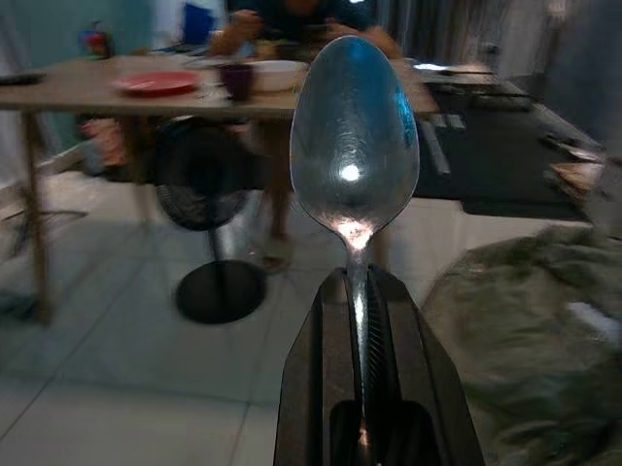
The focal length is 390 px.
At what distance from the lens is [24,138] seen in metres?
1.036

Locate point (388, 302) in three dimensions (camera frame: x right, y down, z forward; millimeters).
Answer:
(16, 16, 82)

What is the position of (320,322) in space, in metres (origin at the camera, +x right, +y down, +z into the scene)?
(0.002, 0.019, 0.080)

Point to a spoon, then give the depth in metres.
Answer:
[354,146], 0.122 metres

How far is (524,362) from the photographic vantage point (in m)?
0.579

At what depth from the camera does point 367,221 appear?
0.123 meters

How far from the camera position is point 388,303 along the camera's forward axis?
8.2 cm

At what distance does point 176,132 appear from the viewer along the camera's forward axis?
1.087 metres

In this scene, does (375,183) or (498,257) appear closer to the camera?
(375,183)

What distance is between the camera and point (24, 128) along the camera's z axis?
1023 mm

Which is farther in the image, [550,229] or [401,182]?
[550,229]

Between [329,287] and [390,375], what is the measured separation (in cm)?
2.6

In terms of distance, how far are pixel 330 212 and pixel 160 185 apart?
1125 millimetres

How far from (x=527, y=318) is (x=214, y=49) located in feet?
4.130

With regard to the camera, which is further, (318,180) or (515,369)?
(515,369)

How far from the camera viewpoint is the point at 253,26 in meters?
1.182

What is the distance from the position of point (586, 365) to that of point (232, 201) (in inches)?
36.34

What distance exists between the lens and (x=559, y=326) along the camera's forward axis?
0.607 metres
